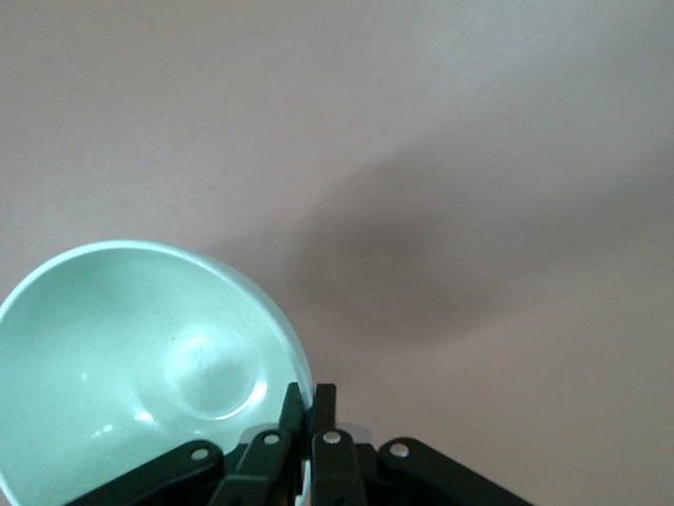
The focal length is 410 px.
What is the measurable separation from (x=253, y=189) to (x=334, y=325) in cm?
11.6

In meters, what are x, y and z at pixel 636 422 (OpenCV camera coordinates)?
(0.218, 0.123, 0.296)

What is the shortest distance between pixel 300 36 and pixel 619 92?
0.20 meters

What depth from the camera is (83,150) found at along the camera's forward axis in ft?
0.97

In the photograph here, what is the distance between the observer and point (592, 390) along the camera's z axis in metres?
0.29

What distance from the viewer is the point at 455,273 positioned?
0.29 m

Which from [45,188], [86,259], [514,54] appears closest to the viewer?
[86,259]

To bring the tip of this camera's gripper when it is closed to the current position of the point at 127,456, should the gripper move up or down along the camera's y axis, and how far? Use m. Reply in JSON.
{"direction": "down", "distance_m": 0.029}

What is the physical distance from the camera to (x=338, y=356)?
314mm

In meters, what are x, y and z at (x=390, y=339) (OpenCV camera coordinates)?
(0.038, 0.064, 0.305)

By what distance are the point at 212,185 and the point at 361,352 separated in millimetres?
166

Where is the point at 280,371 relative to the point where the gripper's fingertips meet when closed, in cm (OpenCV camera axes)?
(-1.5, -0.8, 1.7)

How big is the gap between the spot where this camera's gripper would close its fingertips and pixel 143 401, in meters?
0.08

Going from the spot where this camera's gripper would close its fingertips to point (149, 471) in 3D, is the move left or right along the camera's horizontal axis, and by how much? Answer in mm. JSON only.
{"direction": "left", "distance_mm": 37}

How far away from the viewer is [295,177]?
0.927ft

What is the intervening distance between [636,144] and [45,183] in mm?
412

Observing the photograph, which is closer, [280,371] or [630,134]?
[280,371]

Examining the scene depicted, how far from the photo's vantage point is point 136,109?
0.28m

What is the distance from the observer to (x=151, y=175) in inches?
11.63

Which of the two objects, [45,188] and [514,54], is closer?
[514,54]

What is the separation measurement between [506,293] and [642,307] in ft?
0.30

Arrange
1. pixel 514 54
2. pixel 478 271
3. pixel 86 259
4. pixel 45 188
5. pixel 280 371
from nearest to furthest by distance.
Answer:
pixel 86 259, pixel 280 371, pixel 514 54, pixel 478 271, pixel 45 188

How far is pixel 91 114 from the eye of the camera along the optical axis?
0.951 ft

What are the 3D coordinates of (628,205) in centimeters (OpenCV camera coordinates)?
(18.5, -3.2, 25.9)

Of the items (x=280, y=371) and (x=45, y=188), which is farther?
(x=45, y=188)

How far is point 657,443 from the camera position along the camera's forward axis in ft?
0.98

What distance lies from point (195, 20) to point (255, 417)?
0.809ft
